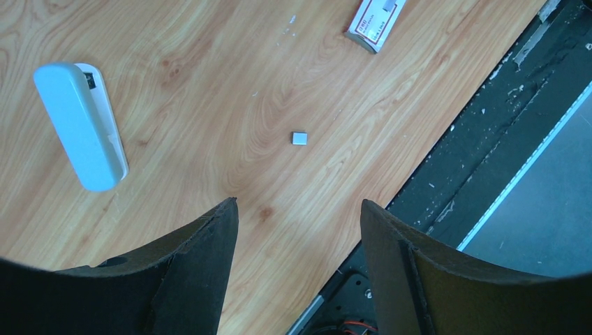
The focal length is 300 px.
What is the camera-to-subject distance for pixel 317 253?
1.166 feet

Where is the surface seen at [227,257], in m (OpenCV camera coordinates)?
(-0.031, 0.036, 0.126)

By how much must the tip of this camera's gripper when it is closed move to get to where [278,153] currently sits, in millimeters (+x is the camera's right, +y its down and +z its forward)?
(-22, -35, 168)

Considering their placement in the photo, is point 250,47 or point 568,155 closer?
point 250,47

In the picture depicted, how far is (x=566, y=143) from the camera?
388 millimetres

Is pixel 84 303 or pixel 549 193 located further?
pixel 549 193

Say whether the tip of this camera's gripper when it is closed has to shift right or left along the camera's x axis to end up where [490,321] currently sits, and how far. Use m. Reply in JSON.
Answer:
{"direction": "right", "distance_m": 0.036}

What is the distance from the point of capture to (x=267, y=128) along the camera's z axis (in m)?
0.31

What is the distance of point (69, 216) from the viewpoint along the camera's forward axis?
288 millimetres

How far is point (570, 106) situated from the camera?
37.4 centimetres

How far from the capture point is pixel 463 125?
0.35 meters

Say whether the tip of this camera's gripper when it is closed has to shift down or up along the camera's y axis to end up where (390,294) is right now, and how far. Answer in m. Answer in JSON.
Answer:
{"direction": "down", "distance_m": 0.024}

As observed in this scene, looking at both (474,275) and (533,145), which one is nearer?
(474,275)

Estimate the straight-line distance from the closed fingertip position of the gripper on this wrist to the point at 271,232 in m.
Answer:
0.20

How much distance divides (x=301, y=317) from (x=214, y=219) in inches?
12.20

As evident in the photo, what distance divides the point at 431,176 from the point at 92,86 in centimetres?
36.1

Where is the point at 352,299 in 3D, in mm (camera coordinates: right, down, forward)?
(63, 159, 372)

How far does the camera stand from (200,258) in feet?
0.30

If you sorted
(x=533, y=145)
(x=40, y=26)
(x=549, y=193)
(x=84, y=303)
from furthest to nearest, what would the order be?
1. (x=549, y=193)
2. (x=533, y=145)
3. (x=40, y=26)
4. (x=84, y=303)

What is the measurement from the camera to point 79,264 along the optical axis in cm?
30.1

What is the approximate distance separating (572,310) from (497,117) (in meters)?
0.39

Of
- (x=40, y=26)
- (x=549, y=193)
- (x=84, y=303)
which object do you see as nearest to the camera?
(x=84, y=303)

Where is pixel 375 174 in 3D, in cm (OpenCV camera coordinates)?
(8.6, 0.5, 34.7)

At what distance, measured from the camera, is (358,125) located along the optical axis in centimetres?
32.8

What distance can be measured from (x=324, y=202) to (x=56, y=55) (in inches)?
11.23

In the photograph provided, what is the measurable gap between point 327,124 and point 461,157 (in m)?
0.17

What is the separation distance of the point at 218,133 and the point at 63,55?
0.474ft
